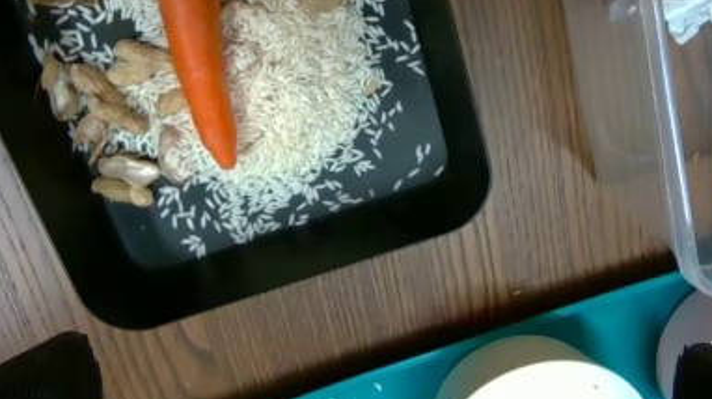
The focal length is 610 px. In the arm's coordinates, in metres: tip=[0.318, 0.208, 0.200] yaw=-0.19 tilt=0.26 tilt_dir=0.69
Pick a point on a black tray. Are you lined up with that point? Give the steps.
Black tray: at (138, 280)
Going straight down, the gripper lands at: (317, 118)
Error right in the image ≈ -0.087 m
Error up in the image ≈ -0.078 m
Image right, in the arm's axes = (cos(yaw), sin(yaw)) = (cos(-0.19), sin(-0.19)) = (0.982, -0.189)
Image up, in the arm's axes = (-sin(yaw), cos(yaw)) = (0.189, 0.982)
Move = error right * image right + error up * image up = -0.087 * (0.982, -0.189) + (-0.078) * (0.189, 0.982) = (-0.100, -0.060) m
New position = tip + move = (0.318, 0.208) + (-0.100, -0.060) = (0.218, 0.148) m
Length of the move = sqrt((-0.100)^2 + (-0.060)^2) = 0.117 m
Lined up (within 0.02 m)? 0.117 >= 0.02, so no
